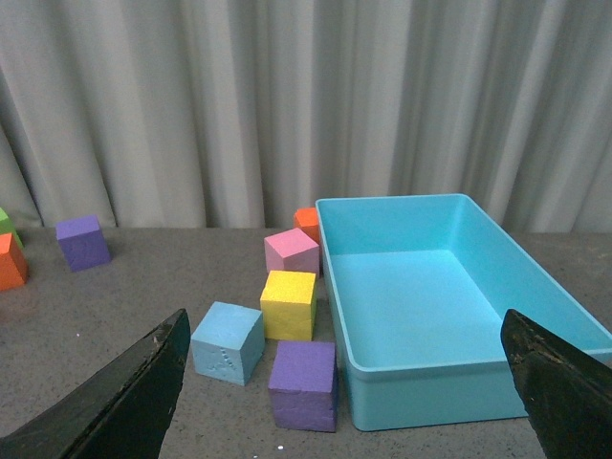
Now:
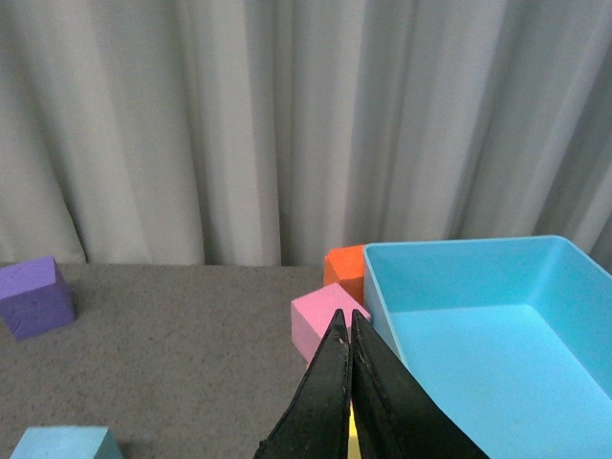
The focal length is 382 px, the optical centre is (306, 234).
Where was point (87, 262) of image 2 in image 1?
[117, 226]
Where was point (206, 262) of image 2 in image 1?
[207, 226]
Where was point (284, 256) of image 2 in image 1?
[267, 222]
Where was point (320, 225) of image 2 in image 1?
[294, 196]
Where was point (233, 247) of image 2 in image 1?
[228, 213]
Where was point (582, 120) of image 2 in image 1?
[484, 110]
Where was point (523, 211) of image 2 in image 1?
[447, 182]
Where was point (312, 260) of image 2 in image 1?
[289, 224]
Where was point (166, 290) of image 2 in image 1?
[177, 243]
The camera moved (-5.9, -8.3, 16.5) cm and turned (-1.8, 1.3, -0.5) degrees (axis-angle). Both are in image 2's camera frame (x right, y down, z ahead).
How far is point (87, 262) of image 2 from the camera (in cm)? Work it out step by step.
In image 1: (117, 226)
Lens distortion: small
With the camera's turn undone = (117, 226) rotated by (1.8, -1.3, 0.5) degrees = (106, 212)
Parallax in y = 212 − 262 = -50 px
Pixels from centre = 212 − 234 = -22 px
Depth = (focal length × move down − pixels from centre × move ahead) / parallax = (382 × (-8.3) − (-22) × 16.5) / (-50) = (-3170.6 − (-363)) / (-50) = -2807.6 / (-50) = 56.2 cm
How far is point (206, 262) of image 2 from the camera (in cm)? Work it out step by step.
In image 1: (207, 226)
Lens distortion: small
With the camera's turn undone = (207, 226) rotated by (1.8, -1.3, 0.5) degrees = (198, 213)
Parallax in y = 213 − 262 = -49 px
Pixels from centre = 213 − 234 = -21 px
Depth = (focal length × move down − pixels from centre × move ahead) / parallax = (382 × (-8.3) − (-21) × 16.5) / (-49) = (-3170.6 − (-346.5)) / (-49) = -2824.1 / (-49) = 57.6 cm
